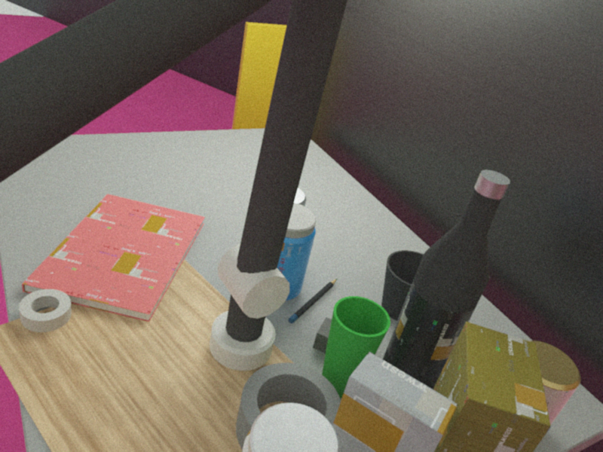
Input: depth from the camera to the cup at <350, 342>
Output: 23.1 in
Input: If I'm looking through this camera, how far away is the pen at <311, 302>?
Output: 30.4 in
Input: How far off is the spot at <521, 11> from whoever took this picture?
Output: 32.0 in
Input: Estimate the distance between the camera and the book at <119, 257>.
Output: 30.0 in
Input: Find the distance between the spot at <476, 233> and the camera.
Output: 21.8 in
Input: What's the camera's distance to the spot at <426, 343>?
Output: 24.2 in
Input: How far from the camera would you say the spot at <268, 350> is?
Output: 25.7 in
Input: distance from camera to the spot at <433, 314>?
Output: 23.3 in
